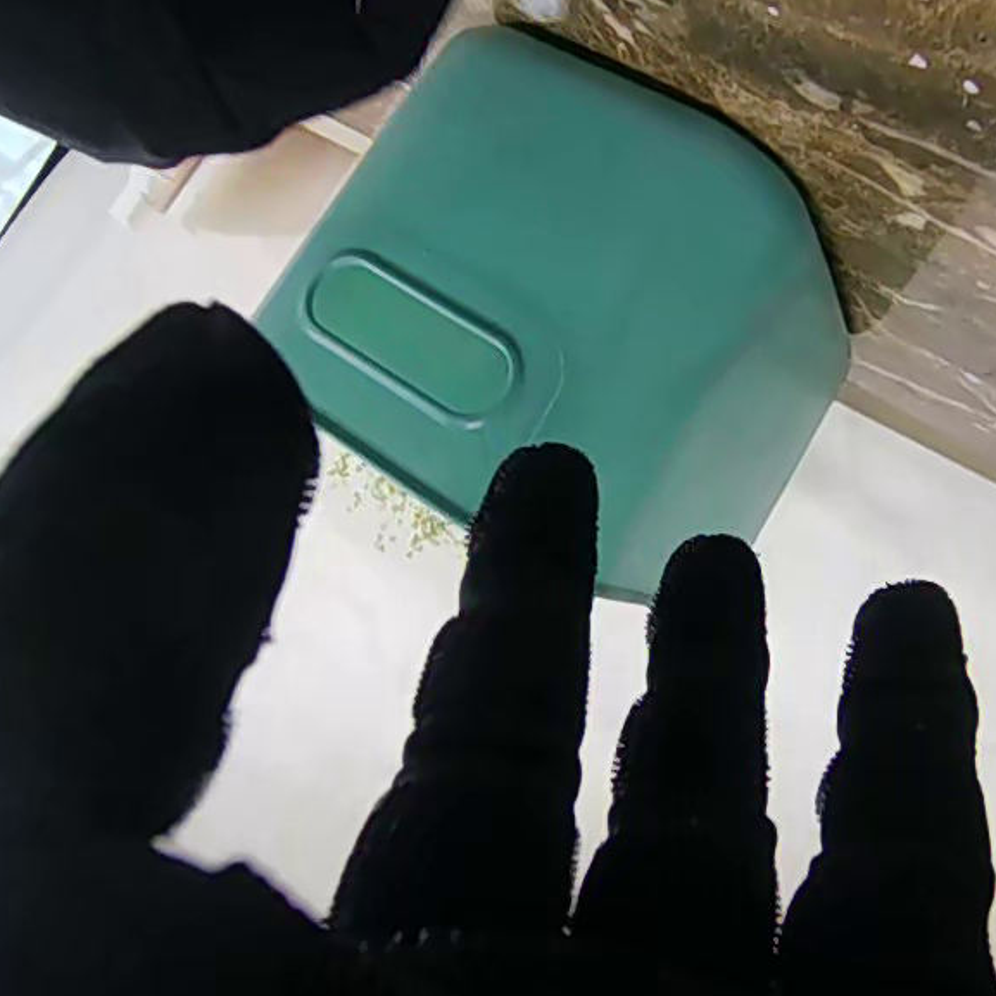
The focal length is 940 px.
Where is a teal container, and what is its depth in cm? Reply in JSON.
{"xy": [553, 285], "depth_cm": 27.9}
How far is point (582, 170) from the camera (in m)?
0.287
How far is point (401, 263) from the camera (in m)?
0.294
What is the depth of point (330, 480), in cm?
80.6
